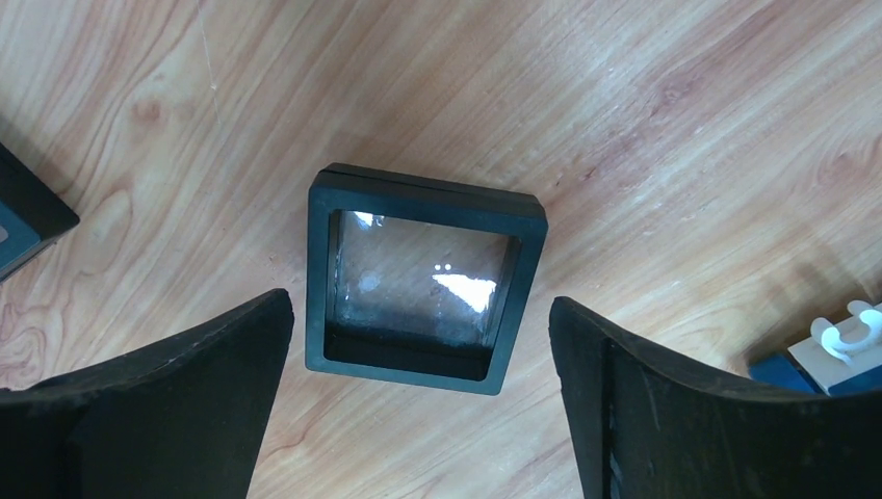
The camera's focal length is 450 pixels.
What forward advance puts the fingertips level with the small black square box seen at (426, 244), in centimeters? Digits only.

1.7

